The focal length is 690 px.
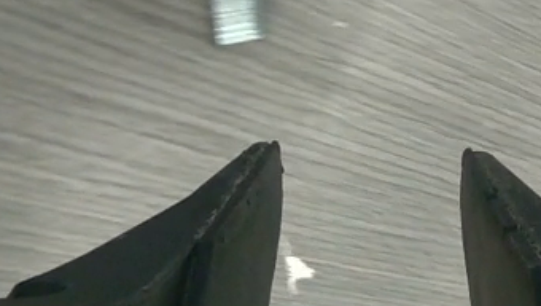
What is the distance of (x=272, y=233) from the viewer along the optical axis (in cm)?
14.2

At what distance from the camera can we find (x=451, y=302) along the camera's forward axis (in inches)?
10.16

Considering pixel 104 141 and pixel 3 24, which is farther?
pixel 104 141

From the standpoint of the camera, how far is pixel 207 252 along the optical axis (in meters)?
0.09

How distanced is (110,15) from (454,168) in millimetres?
122

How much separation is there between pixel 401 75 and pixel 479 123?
37mm

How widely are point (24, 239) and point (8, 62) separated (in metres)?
0.05

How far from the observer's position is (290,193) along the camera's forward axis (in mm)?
216

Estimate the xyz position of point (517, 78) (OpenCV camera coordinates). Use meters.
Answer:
(0.083, -0.025, 0.220)

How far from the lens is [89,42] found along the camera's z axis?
17.8 cm

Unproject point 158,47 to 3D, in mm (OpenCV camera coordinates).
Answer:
(-28, -28, 184)

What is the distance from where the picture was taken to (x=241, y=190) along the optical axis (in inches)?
4.58

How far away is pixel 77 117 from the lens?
0.19 metres

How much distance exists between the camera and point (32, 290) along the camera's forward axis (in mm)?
78

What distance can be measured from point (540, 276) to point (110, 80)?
13.4 centimetres

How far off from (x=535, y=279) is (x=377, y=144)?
0.14m

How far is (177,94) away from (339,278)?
0.09m

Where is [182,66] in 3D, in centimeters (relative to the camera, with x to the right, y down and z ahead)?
(-2.3, -2.3, 18.8)

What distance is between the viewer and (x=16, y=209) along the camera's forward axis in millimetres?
194

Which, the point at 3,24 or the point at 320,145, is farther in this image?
the point at 320,145
